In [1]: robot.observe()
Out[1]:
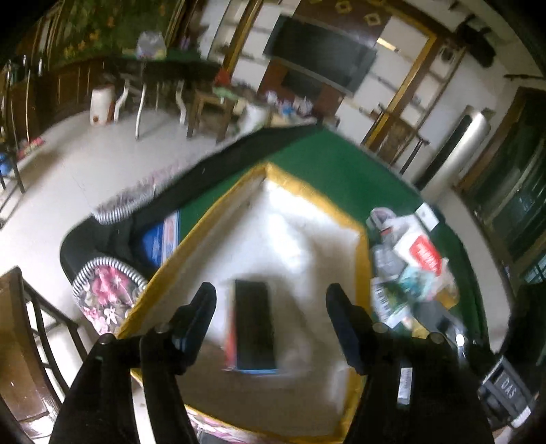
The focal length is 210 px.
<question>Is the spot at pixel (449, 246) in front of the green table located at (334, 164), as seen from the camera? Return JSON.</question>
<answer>{"estimate": false}</answer>
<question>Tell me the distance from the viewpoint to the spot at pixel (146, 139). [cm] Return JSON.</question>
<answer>{"estimate_cm": 138.3}</answer>
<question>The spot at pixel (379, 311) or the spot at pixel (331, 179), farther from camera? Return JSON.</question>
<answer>{"estimate": "spot at pixel (331, 179)"}</answer>
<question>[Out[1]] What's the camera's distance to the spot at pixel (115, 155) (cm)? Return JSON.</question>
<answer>{"estimate_cm": 116.6}</answer>
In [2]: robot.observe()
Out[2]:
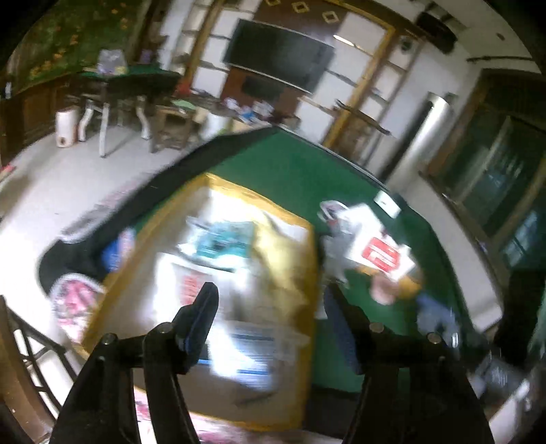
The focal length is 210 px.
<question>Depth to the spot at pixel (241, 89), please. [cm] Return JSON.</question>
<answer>{"estimate_cm": 244.2}</answer>
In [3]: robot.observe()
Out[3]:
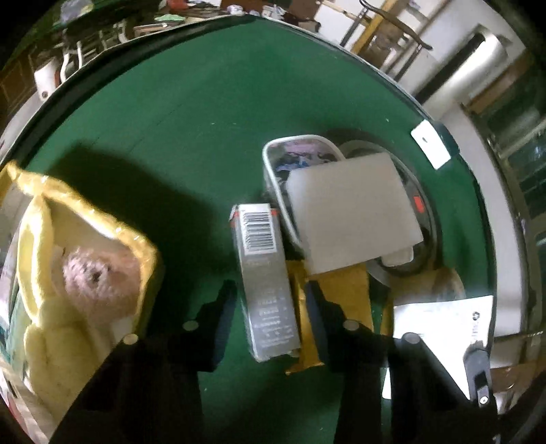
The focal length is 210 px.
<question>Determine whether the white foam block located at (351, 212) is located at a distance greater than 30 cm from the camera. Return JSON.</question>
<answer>{"estimate": false}</answer>
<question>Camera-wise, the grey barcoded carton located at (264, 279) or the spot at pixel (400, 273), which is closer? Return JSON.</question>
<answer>{"estimate": "grey barcoded carton located at (264, 279)"}</answer>
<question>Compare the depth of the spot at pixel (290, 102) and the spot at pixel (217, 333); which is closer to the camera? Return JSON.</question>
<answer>{"estimate": "spot at pixel (217, 333)"}</answer>
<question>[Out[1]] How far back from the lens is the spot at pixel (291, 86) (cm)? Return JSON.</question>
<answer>{"estimate_cm": 231.5}</answer>
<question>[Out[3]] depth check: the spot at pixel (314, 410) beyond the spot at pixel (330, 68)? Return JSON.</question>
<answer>{"estimate": false}</answer>
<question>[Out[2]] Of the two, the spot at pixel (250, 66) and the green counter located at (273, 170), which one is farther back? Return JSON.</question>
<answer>{"estimate": "spot at pixel (250, 66)"}</answer>
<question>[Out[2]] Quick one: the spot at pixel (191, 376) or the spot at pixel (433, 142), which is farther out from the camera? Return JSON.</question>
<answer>{"estimate": "spot at pixel (433, 142)"}</answer>
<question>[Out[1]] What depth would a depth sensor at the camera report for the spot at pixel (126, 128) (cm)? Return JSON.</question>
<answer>{"estimate_cm": 137.5}</answer>
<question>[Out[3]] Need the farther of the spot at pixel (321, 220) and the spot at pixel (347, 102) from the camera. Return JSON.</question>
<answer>{"estimate": "spot at pixel (347, 102)"}</answer>
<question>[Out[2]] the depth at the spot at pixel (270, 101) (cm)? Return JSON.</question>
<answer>{"estimate_cm": 245.0}</answer>
